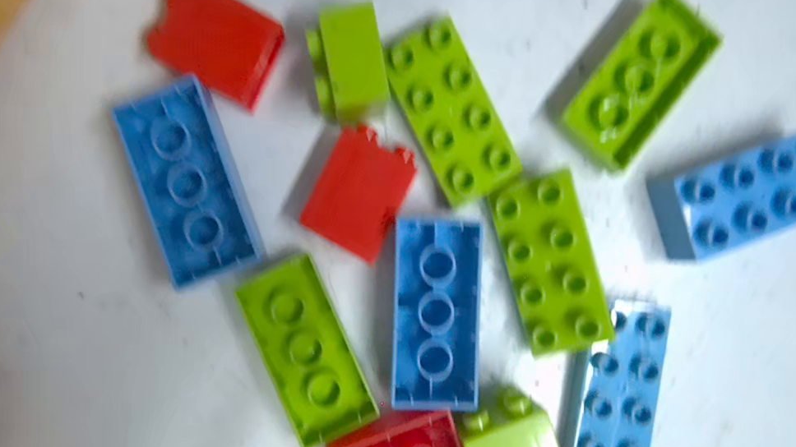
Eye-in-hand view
Is the oblong lime green lego at <624, 102> the wrong answer to 'which is more to the left in this image, the oblong lime green lego at <624, 102> or the green brick at <284, 300>?' -> yes
Suppose someone at the camera is told the green brick at <284, 300> is leftward of the oblong lime green lego at <624, 102>. Were they told the truth? -> yes
With pixel rows counted downward from the top edge, which has the larger row number, the green brick at <284, 300> or the blue brick at <169, 126>? -> the green brick
If a loop walks image rows from top to bottom, which of the blue brick at <169, 126> or the green brick at <284, 300> does it hit last? -> the green brick
